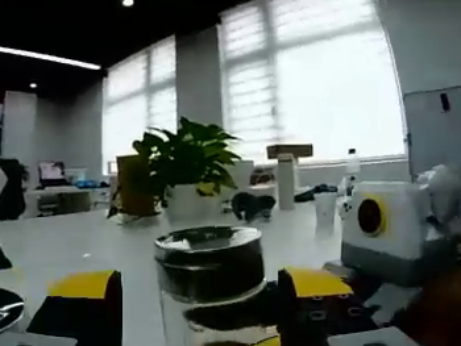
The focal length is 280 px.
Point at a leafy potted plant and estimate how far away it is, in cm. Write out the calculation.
Pixel: (189, 159)
Endpoints: (148, 183), (236, 154)
Apparent size = sqrt((236 - 148)^2 + (183 - 154)^2) = 93 px
Physical size: about 32.8 cm
Distance = focal length * physical size / apparent size = 280 * 32.8 / 93 = 98.8 cm
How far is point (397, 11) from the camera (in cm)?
167.9
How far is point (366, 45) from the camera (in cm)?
194.6
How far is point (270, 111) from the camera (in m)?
2.544
